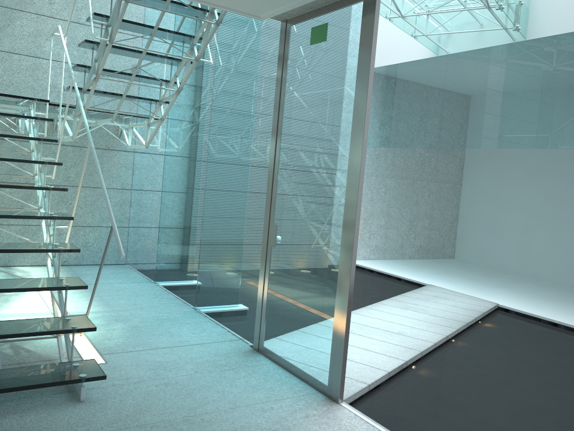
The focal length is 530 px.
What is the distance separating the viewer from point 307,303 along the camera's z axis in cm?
292

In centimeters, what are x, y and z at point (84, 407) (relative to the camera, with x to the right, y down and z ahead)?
(-90, 85, 238)

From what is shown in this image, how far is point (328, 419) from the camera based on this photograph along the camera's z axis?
2472 millimetres

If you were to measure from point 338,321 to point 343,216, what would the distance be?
1.73ft

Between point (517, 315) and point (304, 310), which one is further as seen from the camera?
point (517, 315)

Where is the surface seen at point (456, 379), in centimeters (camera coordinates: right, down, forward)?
(104, 101, 331)

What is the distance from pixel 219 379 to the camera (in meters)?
2.84

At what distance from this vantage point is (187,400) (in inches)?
100

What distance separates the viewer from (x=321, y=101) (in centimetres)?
287

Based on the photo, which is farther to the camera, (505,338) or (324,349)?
(505,338)

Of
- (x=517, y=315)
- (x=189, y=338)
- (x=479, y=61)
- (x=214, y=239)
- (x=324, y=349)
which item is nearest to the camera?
(x=324, y=349)

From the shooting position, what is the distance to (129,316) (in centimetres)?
384

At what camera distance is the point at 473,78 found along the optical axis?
573cm

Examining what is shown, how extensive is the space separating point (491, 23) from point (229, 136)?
345 centimetres

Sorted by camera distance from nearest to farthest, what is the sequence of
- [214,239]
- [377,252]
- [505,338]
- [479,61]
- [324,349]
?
[324,349], [214,239], [505,338], [479,61], [377,252]

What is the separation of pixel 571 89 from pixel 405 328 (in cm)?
272

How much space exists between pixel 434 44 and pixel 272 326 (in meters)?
4.22

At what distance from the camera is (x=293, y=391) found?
109 inches

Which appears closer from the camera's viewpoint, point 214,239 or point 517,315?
point 214,239

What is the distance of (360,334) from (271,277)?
1.02 meters

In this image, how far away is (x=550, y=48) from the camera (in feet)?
16.4

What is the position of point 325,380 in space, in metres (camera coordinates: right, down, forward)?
(0.20, 0.85, 2.76)

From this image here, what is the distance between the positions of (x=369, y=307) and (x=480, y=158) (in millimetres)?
4594
